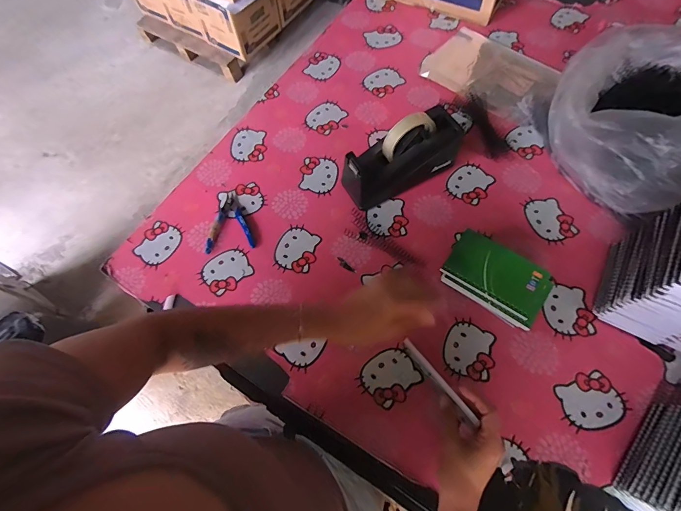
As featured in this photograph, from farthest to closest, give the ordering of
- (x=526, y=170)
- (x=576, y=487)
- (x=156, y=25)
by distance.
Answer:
(x=156, y=25)
(x=526, y=170)
(x=576, y=487)

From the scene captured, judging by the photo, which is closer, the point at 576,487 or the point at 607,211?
the point at 576,487

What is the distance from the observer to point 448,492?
1.420 feet

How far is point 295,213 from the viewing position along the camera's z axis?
683 mm

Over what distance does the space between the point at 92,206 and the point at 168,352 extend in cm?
187.6

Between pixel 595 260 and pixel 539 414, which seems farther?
pixel 595 260

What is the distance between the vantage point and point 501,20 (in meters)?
0.875

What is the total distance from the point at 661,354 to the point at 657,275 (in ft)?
0.588

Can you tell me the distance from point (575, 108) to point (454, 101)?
0.236 metres

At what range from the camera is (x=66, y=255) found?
175.1 centimetres

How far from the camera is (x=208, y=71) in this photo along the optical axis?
2322mm

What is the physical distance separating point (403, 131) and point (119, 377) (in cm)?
51.3

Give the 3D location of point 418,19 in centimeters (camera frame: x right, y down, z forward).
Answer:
(18.9, -57.7, 90.2)

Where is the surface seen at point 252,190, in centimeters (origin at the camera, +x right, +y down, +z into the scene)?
(-17.1, -12.5, 71.0)

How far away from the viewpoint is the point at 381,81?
2.661 feet

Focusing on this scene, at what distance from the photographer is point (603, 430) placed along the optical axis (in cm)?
51.1

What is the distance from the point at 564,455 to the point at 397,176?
1.555 ft

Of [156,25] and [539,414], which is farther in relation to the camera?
[156,25]

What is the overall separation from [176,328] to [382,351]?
30.0 centimetres

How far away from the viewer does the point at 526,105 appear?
2.392 feet

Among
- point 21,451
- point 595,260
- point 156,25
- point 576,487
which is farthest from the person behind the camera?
point 156,25

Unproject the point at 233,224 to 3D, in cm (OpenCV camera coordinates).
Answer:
(-19.6, -5.7, 67.3)

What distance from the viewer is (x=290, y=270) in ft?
2.083
